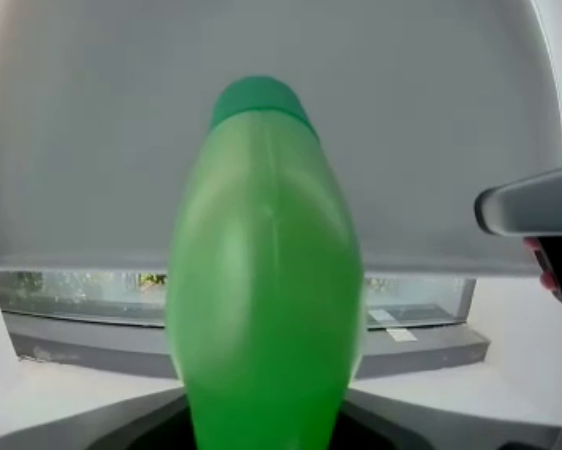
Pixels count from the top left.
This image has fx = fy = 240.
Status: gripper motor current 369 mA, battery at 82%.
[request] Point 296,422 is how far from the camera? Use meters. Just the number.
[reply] 0.05
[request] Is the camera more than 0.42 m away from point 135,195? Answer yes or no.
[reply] No
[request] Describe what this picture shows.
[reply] A green bottle with a darker green cap stands close to the camera, in front of a mostly lowered grey blind over a window.
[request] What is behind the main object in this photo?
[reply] A window with a grey blind
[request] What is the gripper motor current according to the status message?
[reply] 369 mA
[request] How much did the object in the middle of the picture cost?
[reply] The photo doesn't show its price, so I can't tell.
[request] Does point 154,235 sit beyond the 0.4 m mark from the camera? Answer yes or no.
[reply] No
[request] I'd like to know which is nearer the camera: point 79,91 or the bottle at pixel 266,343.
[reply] bottle at pixel 266,343
